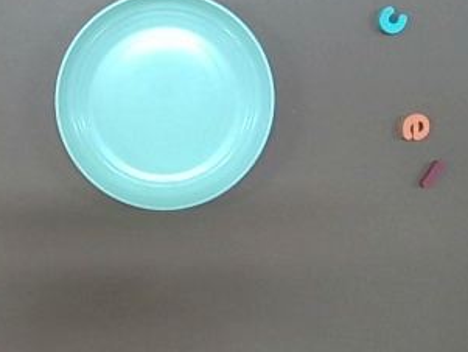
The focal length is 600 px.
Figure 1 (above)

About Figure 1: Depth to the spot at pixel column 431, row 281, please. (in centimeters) Approximately 63.2 cm
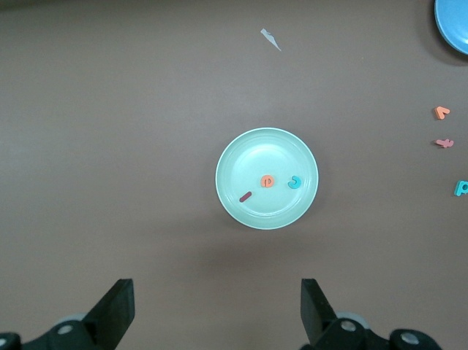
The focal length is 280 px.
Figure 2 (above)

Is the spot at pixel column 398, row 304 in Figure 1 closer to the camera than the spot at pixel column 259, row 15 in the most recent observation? No
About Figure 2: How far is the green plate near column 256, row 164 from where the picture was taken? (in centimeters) Approximately 56.0 cm
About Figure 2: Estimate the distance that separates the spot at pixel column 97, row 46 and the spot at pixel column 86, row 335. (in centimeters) Approximately 59.3 cm
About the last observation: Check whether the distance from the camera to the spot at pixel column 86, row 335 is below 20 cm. Yes
